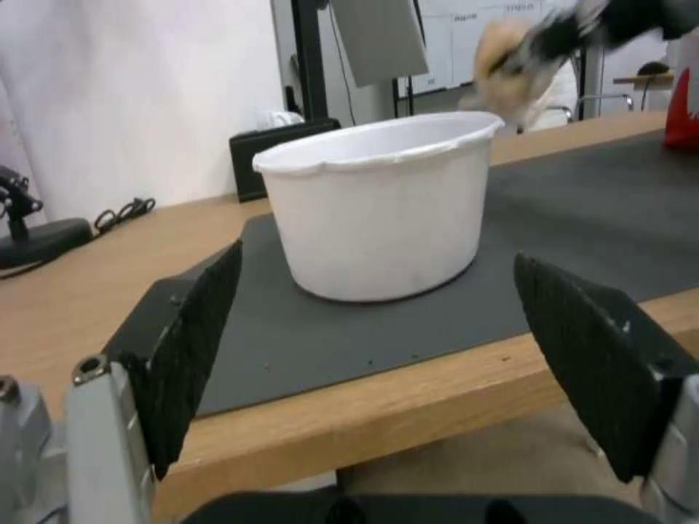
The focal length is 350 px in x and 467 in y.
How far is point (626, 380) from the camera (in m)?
0.08
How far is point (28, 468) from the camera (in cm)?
6.8
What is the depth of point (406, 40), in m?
1.75
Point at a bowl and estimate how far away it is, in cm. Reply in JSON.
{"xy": [386, 203], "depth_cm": 25.0}
